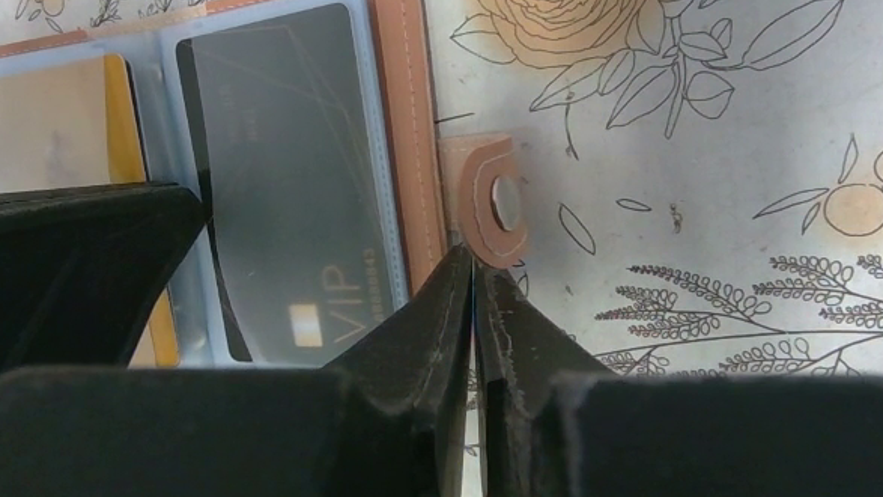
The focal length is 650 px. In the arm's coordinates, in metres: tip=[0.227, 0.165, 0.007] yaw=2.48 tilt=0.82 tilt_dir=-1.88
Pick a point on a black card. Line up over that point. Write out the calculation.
Black card: pixel (271, 88)
Going straight down, the gripper lands at: (480, 261)
Error right in the image: about -0.050 m
Error up in the image: about 0.041 m
Image right, in the arm's axes = (cos(yaw), sin(yaw)) = (cos(2.48), sin(2.48)) = (-0.789, 0.614)
Image up, in the arm's axes = (-sin(yaw), cos(yaw)) = (-0.614, -0.789)
Move = error right * image right + error up * image up = -0.050 * (-0.789, 0.614) + 0.041 * (-0.614, -0.789) = (0.014, -0.063) m
Target = tip + move = (0.227, 0.165) + (0.014, -0.063) = (0.241, 0.102) m
Distance to move = sqrt(0.014^2 + (-0.063)^2) = 0.065 m
Lined up before the move (within 0.02 m)? 0.065 >= 0.02, so no
